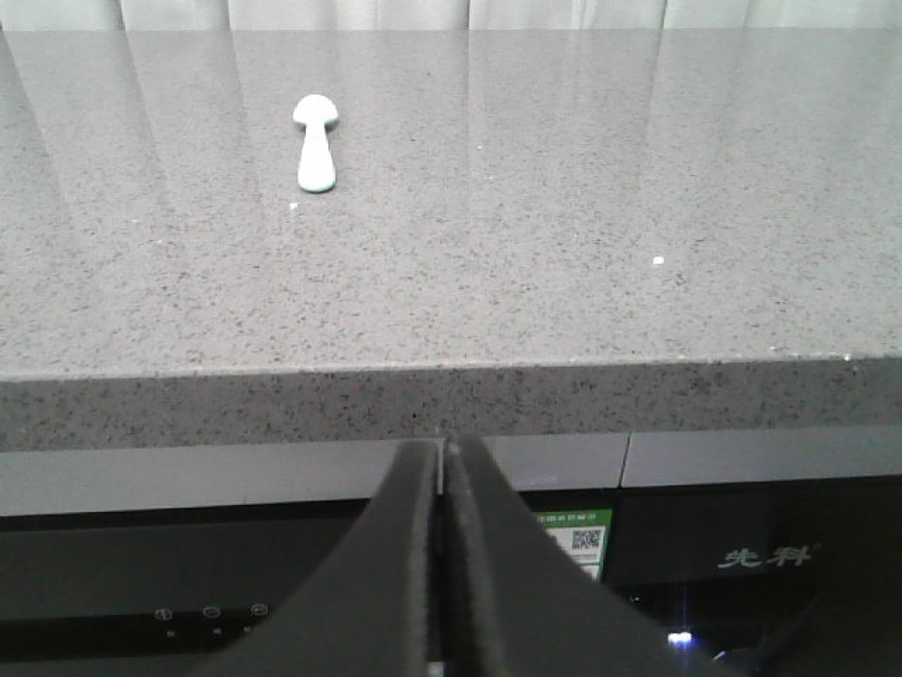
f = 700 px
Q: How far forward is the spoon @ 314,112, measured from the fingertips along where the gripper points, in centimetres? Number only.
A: 42.5
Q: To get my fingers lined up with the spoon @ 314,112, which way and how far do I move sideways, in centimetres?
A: left: 7.9
